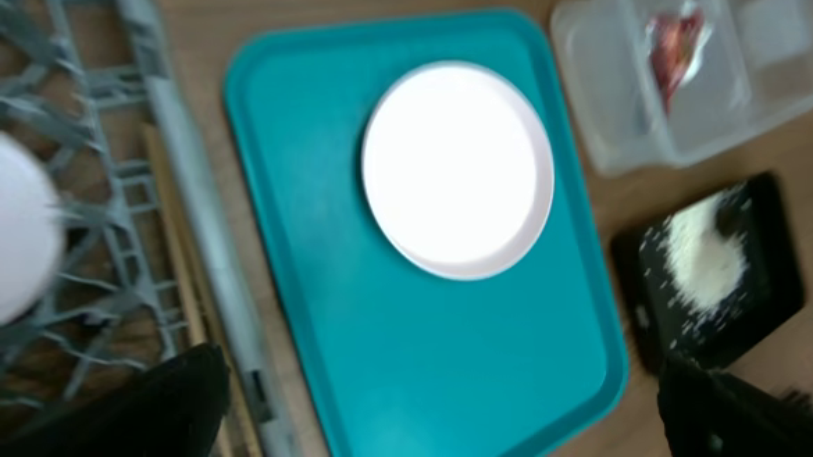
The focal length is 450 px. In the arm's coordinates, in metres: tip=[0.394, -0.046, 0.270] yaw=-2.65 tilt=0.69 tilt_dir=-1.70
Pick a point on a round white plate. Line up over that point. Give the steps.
Round white plate: pixel (455, 152)
Spot straight below the gripper: (290, 280)
Error right in the picture: about 0.136 m
Error up in the picture: about 0.111 m
Picture right, in the arm's axes = (cos(yaw), sin(yaw)) = (cos(-2.65), sin(-2.65)) = (-0.882, -0.472)
Picture up, in the arm's axes = (-sin(yaw), cos(yaw)) = (0.472, -0.882)
Move = error right * picture right + error up * picture up = 0.136 * (-0.882, -0.472) + 0.111 * (0.472, -0.882) = (-0.068, -0.162) m
Target = tip + move = (0.394, -0.046) + (-0.068, -0.162) = (0.326, -0.208) m
Distance to move = sqrt((-0.068)^2 + (-0.162)^2) = 0.176 m
Lined up before moving (within 0.02 m)? 0.176 >= 0.02, so no
